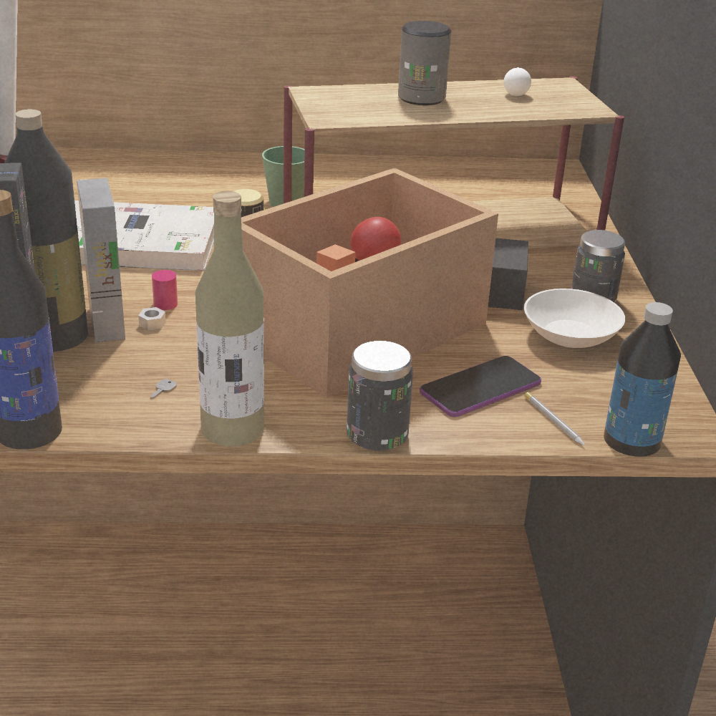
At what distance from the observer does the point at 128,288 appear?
1.64 metres

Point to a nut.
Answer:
[152, 318]

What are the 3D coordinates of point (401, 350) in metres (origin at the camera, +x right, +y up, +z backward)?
(0.050, 0.009, -1.304)

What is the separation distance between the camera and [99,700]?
213.2 cm

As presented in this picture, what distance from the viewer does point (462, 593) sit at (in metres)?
2.42

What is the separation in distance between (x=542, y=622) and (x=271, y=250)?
4.181 feet

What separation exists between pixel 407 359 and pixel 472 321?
0.30 meters

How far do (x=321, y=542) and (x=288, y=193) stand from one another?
0.98 m

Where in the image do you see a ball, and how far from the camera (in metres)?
(517, 81), 1.730 metres

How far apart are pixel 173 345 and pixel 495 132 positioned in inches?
34.78

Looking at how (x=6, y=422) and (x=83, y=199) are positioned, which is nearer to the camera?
(x=6, y=422)

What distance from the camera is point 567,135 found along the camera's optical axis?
1898 millimetres

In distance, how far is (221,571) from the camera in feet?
8.03

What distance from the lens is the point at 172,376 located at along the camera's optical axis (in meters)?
1.44

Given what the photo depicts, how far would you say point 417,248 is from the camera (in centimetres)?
141.6

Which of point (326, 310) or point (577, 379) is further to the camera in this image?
point (577, 379)

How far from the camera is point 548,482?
236.5 cm

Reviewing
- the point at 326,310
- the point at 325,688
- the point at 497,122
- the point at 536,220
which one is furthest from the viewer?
the point at 325,688

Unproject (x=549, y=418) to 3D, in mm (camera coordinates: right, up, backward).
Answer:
(237, -75, -1391)
